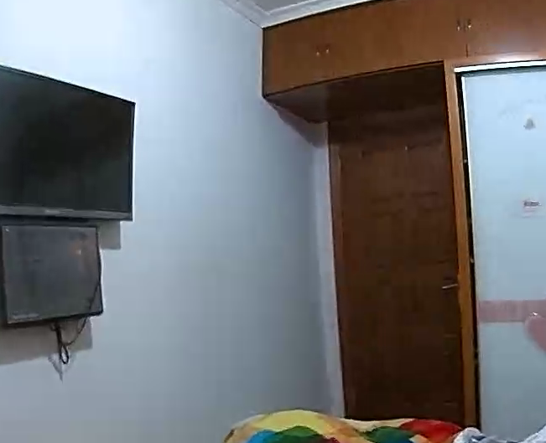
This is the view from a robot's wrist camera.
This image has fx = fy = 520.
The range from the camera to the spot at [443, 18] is 2.4 meters.
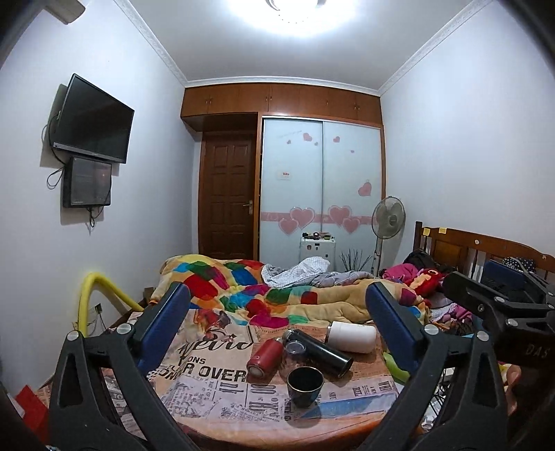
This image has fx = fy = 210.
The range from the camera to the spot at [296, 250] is 2.4 meters.
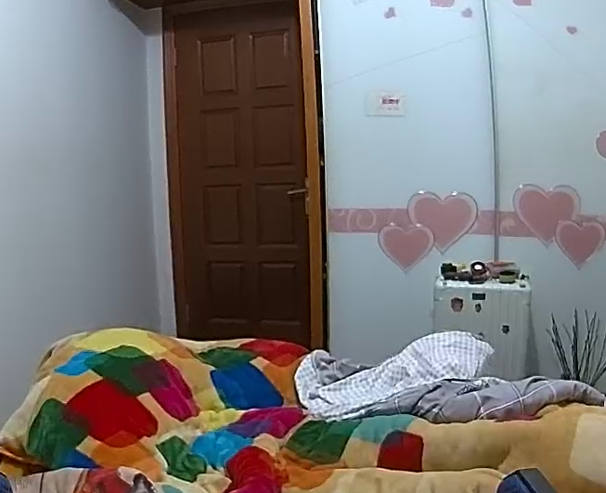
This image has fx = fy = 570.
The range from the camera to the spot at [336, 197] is 2.4 meters.
